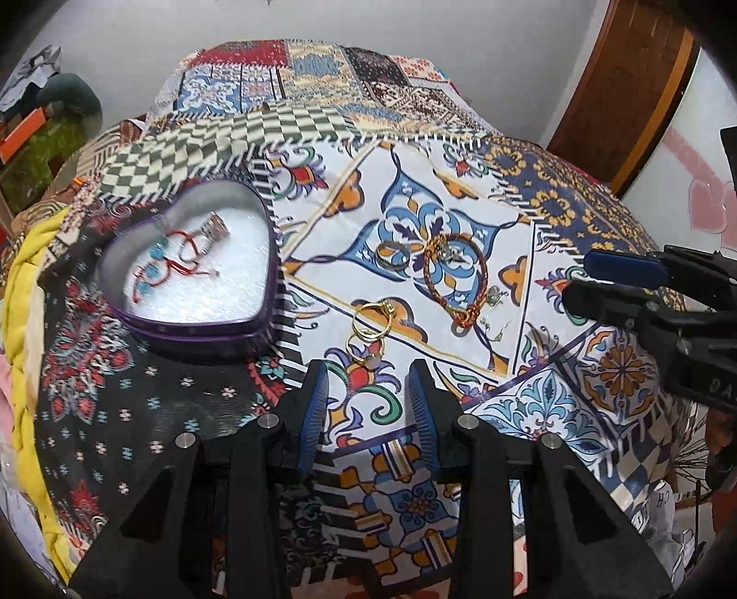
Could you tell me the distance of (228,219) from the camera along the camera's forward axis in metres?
0.138

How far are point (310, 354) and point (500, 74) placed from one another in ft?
6.525

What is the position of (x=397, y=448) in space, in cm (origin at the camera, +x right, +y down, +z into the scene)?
(1.2, 6.4, 10.8)

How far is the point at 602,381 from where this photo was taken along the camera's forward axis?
0.372 feet

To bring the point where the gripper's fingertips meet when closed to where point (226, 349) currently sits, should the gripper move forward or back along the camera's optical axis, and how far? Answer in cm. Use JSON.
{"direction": "back", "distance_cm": 2.1}

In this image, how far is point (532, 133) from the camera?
169.1 cm

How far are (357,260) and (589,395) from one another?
15.6 centimetres

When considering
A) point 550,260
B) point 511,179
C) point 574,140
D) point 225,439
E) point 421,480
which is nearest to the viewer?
point 225,439

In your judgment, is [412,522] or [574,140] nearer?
[412,522]

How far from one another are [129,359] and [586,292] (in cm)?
22.3

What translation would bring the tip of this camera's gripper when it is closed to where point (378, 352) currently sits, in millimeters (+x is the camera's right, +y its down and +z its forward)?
(5, -8, 6)

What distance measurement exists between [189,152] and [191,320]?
6.99 inches

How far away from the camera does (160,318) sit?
0.326 ft

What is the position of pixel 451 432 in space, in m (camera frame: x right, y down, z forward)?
(0.025, 0.041, 0.076)

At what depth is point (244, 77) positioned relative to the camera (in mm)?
408

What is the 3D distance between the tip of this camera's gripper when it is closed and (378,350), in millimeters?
12

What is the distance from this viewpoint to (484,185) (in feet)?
0.703

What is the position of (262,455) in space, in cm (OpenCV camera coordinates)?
(-2.9, 4.2, 6.3)

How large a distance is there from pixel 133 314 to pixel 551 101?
8.066 ft

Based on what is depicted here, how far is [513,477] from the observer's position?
0.207 ft

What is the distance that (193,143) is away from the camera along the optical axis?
188 mm

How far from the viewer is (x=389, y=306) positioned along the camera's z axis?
15.2cm

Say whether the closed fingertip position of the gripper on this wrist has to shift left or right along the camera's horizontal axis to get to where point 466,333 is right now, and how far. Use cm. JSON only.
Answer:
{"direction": "right", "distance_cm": 5.3}

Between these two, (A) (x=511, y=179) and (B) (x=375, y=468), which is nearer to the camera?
(B) (x=375, y=468)

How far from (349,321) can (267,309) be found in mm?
46

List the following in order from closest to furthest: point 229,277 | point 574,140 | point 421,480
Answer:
point 421,480
point 229,277
point 574,140

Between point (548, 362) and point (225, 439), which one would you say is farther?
point (548, 362)
